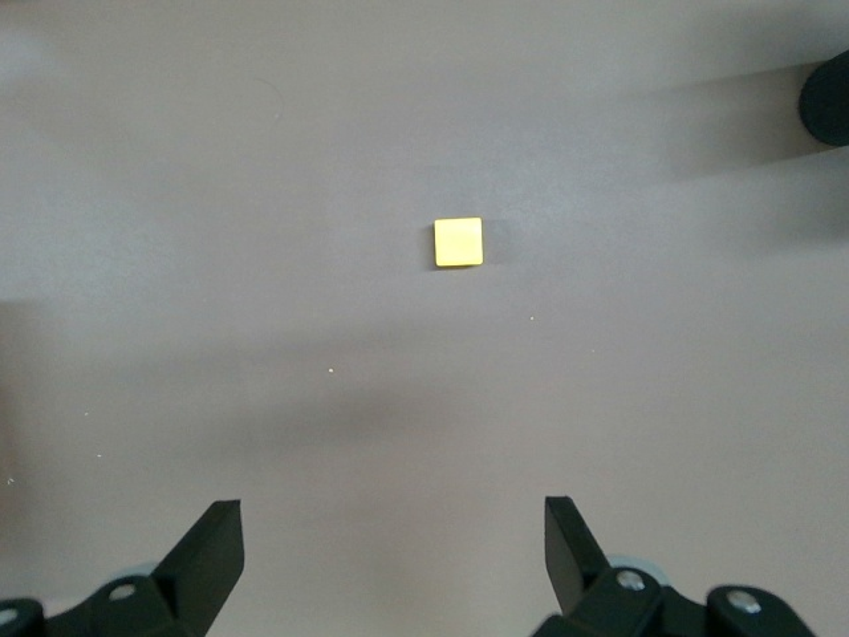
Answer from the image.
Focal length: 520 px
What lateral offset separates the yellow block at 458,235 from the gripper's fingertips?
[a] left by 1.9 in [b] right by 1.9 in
b
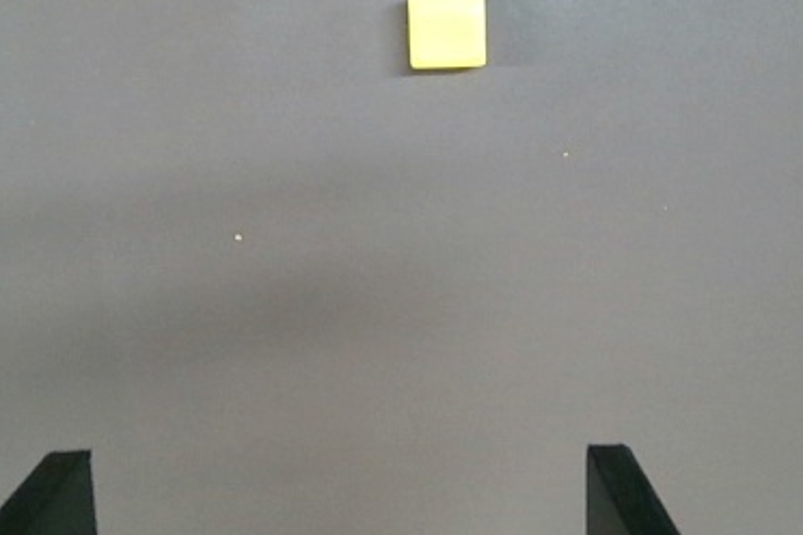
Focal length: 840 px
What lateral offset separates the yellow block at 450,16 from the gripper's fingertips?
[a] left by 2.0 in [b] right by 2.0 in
b
